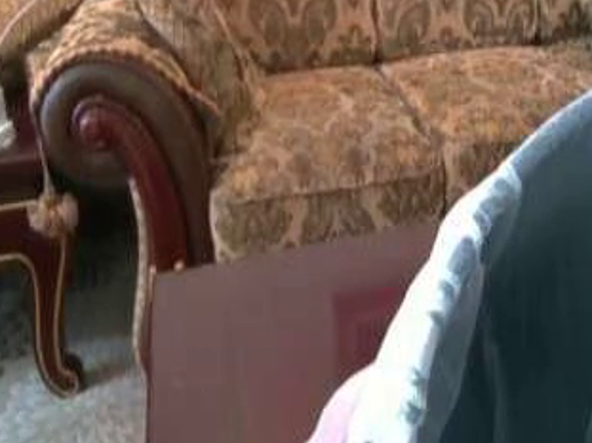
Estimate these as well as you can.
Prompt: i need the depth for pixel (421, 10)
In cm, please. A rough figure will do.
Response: approx. 176 cm

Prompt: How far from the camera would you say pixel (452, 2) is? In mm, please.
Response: approx. 1760 mm

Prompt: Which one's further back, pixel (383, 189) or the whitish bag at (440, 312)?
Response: pixel (383, 189)

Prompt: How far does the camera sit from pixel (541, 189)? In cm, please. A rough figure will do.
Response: approx. 21 cm

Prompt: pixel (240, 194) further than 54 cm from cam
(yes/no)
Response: yes

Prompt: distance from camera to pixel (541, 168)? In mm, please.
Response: approx. 210 mm

